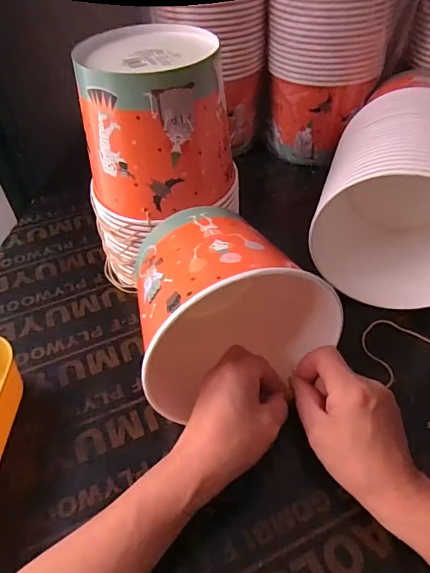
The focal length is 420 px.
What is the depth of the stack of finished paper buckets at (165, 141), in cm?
44.0
